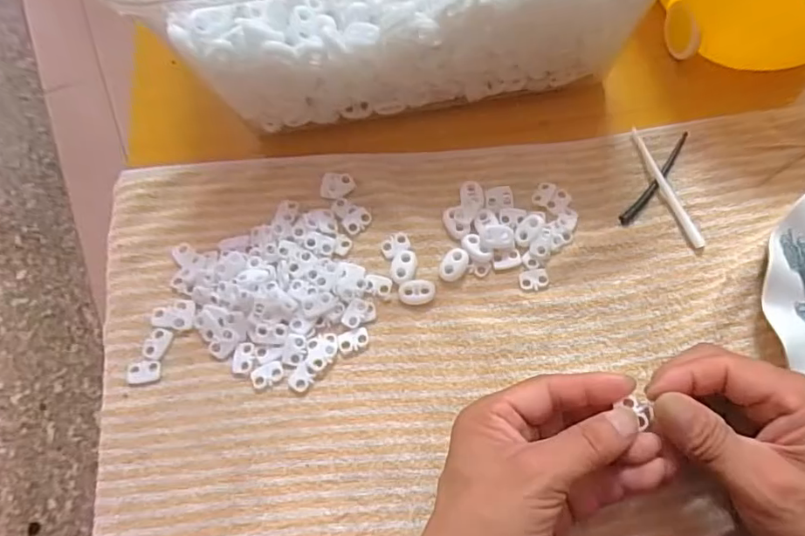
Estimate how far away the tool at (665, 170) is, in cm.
37.8
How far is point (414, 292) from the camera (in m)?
0.34
